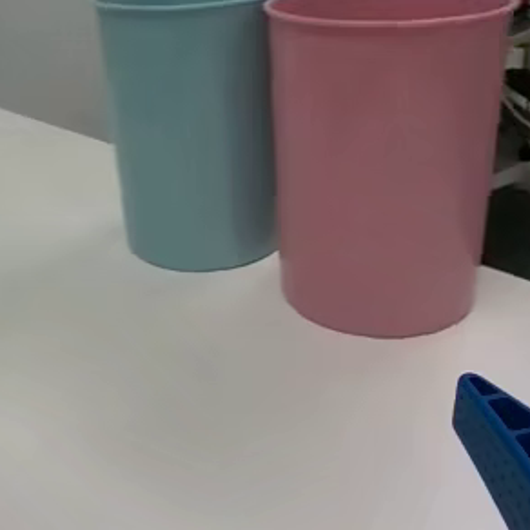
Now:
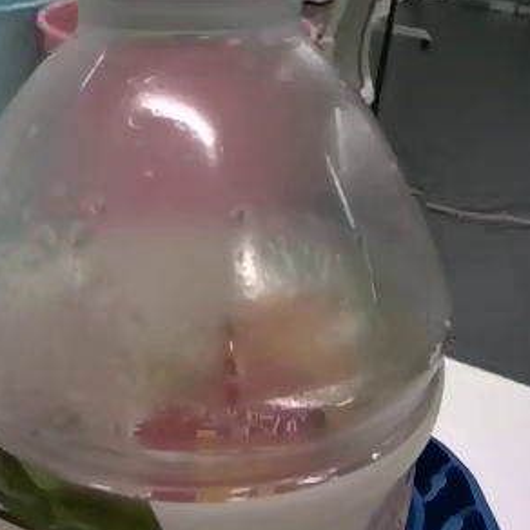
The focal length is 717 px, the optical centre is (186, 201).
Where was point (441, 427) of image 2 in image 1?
out of view
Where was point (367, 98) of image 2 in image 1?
out of view
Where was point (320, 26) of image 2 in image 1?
out of view
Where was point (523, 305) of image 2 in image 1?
out of view
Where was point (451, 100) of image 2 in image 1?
out of view
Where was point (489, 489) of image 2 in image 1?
out of view
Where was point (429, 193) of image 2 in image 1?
out of view
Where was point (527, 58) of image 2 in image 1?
out of view
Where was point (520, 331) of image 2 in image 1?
out of view
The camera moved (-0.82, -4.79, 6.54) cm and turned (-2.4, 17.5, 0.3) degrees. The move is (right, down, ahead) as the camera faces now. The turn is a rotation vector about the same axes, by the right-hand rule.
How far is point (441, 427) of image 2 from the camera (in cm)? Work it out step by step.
In image 1: out of view, so can't triangulate
Depth ≈ 44.0 cm
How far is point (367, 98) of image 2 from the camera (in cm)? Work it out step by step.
In image 1: out of view, so can't triangulate
Depth ≈ 253.8 cm
